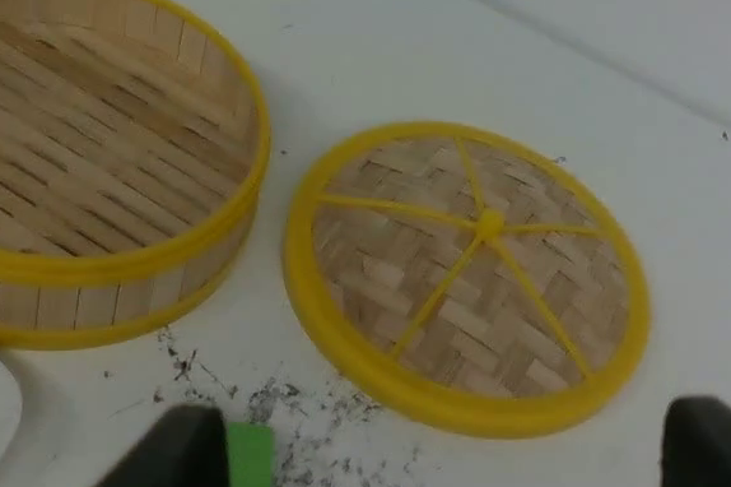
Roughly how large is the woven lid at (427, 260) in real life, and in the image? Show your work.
True size ~ 21.1 cm
Edge pixels: (298, 192), (633, 368)
Size in the image = sqrt((633 - 298)**2 + (368 - 192)**2) = 378 px
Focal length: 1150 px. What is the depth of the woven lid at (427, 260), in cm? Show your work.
Depth = focal length * true size / size in the image = 1150 * 21.1 / 378 = 64.2 cm
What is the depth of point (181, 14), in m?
0.673
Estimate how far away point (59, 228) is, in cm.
59.2
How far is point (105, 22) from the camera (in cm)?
68.4
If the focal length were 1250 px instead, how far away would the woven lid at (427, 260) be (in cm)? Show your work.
Depth = focal length * true size / size in the image = 1250 * 21.1 / 378 = 69.8 cm
